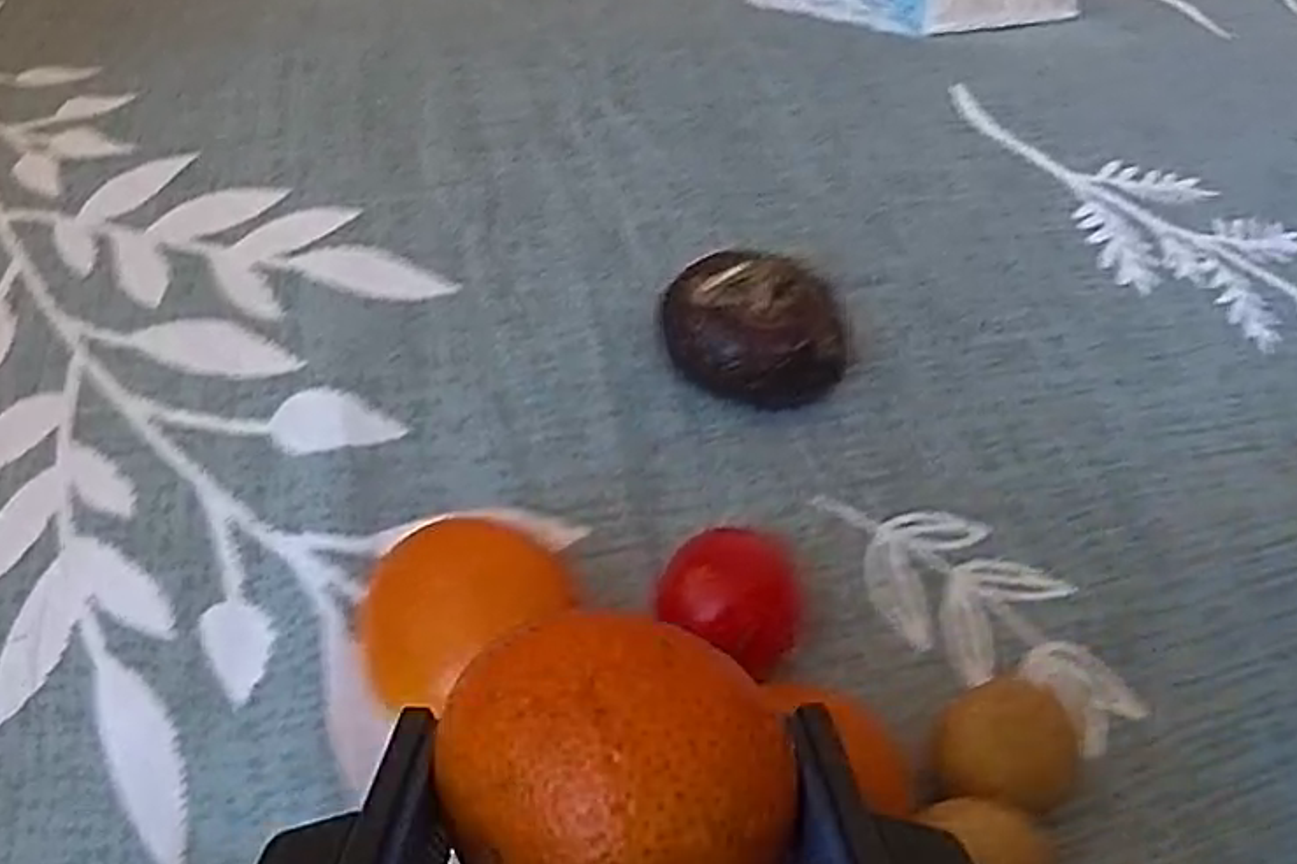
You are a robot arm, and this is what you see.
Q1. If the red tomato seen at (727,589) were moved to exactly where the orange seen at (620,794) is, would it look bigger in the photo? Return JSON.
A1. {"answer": "yes"}

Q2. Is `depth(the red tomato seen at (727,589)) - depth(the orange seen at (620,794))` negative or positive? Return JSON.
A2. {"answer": "positive"}

